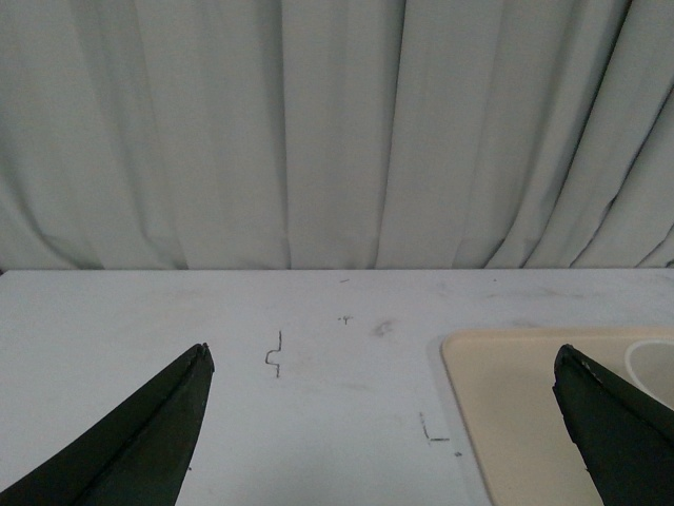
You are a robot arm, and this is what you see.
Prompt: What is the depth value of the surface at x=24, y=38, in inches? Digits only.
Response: 16

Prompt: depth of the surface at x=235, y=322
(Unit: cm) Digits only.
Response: 50

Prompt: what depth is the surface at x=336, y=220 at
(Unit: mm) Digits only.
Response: 532

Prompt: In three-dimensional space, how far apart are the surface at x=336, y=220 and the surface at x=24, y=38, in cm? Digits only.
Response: 36

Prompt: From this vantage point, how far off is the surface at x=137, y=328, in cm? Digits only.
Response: 49

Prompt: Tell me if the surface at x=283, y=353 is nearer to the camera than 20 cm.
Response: No

